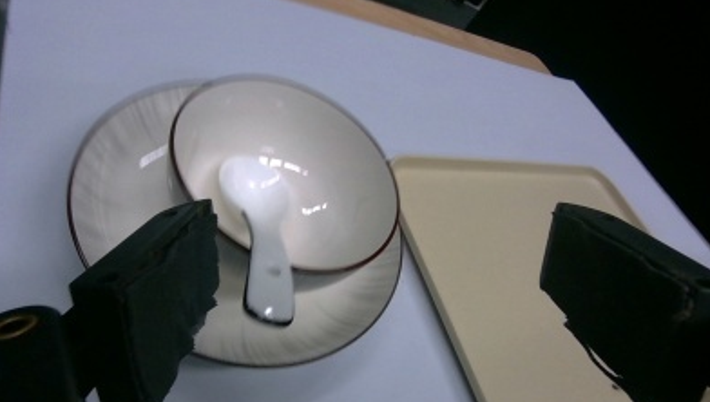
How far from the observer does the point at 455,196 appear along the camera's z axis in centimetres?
35.3

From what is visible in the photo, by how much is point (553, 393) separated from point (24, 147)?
36.1 cm

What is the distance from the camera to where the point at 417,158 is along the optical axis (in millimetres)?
342

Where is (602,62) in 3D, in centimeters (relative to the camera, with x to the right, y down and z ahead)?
(71.1, -39.8, 115.0)

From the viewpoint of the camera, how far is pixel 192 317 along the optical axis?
0.081 metres

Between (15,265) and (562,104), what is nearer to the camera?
(15,265)

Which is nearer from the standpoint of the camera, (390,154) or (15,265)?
(15,265)

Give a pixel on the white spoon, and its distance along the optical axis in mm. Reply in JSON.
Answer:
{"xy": [263, 236], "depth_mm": 154}

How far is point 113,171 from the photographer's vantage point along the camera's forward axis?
19.7cm

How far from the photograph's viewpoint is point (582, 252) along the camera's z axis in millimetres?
84

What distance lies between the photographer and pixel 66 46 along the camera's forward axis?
24.8cm

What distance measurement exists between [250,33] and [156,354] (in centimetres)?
33.6

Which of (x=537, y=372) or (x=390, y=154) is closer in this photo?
(x=537, y=372)

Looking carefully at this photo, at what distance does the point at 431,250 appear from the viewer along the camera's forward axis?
11.77 inches

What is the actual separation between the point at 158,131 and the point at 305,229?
0.337 feet

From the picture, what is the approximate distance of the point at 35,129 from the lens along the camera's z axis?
208 mm

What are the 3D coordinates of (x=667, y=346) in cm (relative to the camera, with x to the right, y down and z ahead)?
(5.1, 2.4, 6.5)

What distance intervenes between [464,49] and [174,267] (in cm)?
57.9
